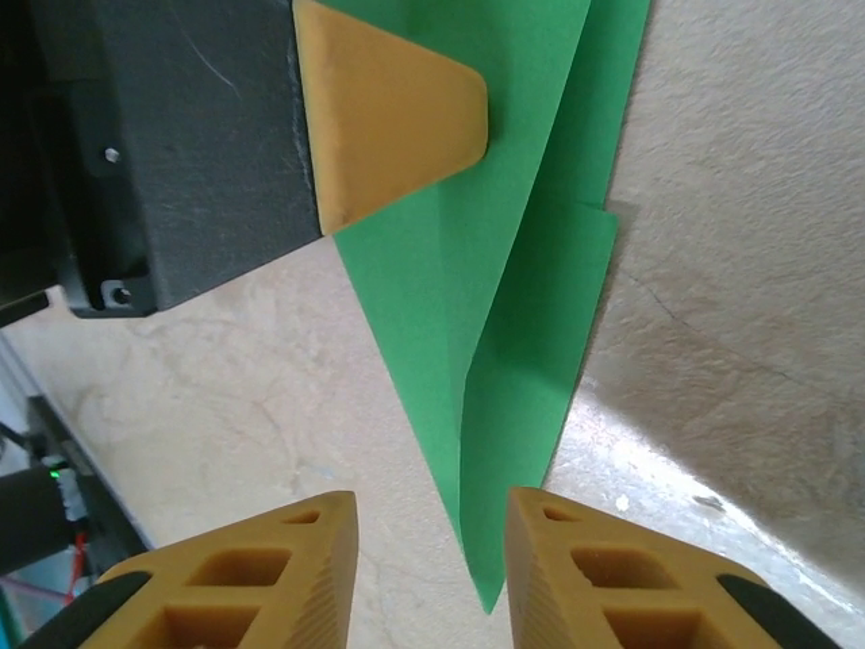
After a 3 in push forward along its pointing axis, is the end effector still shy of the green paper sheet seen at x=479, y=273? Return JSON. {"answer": false}
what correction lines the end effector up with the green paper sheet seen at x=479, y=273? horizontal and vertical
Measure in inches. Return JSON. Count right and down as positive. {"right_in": 0.4, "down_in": -1.0}
